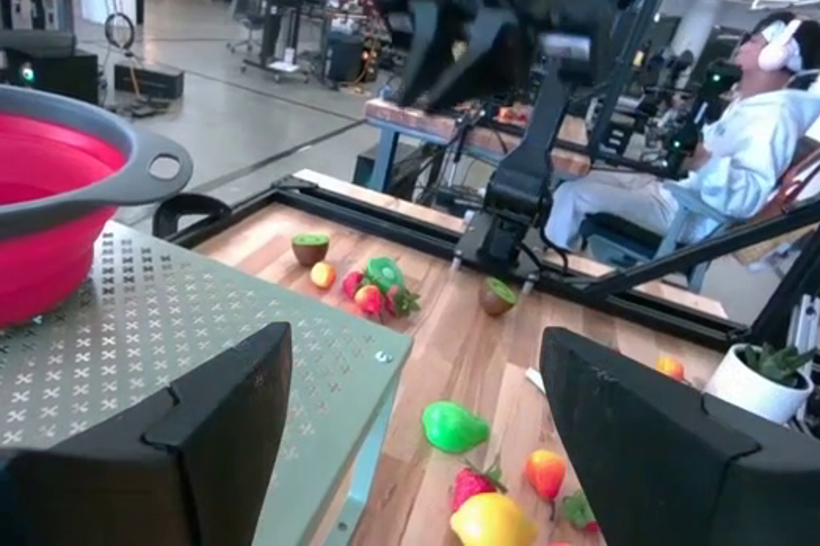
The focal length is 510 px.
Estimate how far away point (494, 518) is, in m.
0.340
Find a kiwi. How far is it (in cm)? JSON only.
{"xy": [309, 245], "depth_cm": 64.8}
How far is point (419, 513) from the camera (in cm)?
37.5
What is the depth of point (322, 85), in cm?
574.3
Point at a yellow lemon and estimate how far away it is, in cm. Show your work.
Position in the image: (489, 523)
Edges: (452, 519), (526, 519)
Apparent span = 526 − 452 = 74 px
Physical span ≈ 5.0 cm
Distance from the camera = focal length × physical span / apparent span = 510 × 5.0 / 74 = 34.5 cm
